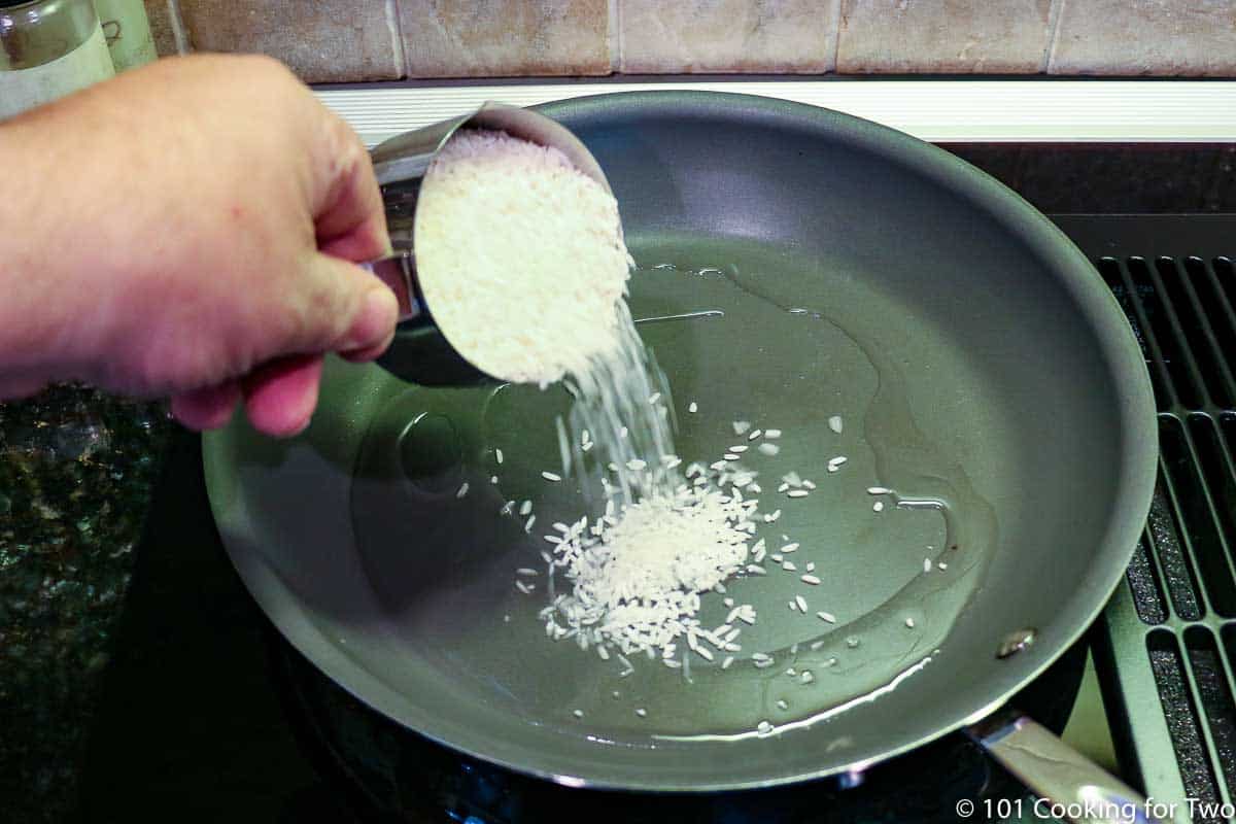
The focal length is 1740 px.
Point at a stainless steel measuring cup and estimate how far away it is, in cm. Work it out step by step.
Location: (401, 211)
Edges: (393, 372), (489, 103)
Span in the image = √((489 - 393)² + (372 - 103)²) = 286 px
Physical span ≈ 8.3 cm
Distance = focal length × physical span / span in the image = 1740 × 8.3 / 286 = 50.5 cm
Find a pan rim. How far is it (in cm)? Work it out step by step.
Location: (1040, 246)
Edges: (410, 728), (1100, 283)
Span in the image = √((1100 - 410)² + (728 - 283)²) = 821 px
Physical span ≈ 25.4 cm
Distance = focal length × physical span / span in the image = 1740 × 25.4 / 821 = 53.8 cm
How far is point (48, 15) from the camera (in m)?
0.58
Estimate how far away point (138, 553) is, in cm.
53.4
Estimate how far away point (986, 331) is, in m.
0.59
